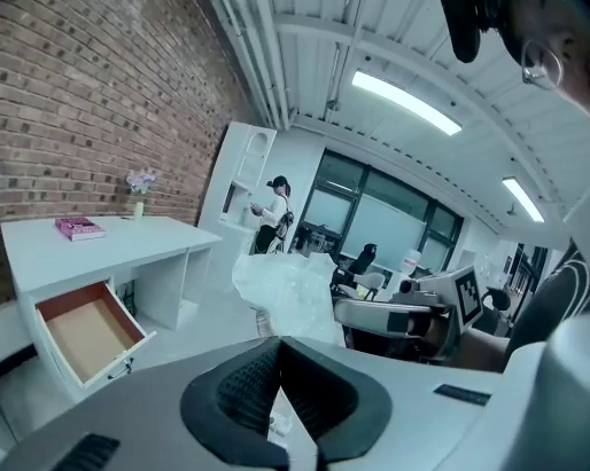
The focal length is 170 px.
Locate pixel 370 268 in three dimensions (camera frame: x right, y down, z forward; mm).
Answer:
(1682, 717, 3687)

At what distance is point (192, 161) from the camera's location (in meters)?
1.567

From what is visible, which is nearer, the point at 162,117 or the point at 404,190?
the point at 162,117

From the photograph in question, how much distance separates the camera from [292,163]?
3239mm

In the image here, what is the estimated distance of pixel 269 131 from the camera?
1895 millimetres

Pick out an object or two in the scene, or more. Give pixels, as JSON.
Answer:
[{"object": "drawer", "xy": [87, 330]}]

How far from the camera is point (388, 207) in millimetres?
3608

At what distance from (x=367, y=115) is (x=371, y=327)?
10.822ft

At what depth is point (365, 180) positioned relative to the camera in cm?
357.4

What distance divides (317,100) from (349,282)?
304.4 cm

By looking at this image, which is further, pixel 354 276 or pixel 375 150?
pixel 375 150

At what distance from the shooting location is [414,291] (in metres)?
0.197

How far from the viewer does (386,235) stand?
11.931 ft

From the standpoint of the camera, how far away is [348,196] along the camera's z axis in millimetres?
3579

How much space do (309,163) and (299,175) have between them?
1.051 ft

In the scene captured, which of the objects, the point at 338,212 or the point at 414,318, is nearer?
the point at 414,318

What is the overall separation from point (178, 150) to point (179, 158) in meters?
0.080

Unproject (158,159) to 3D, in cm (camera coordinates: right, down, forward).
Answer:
(-108.4, -64.8, 112.6)
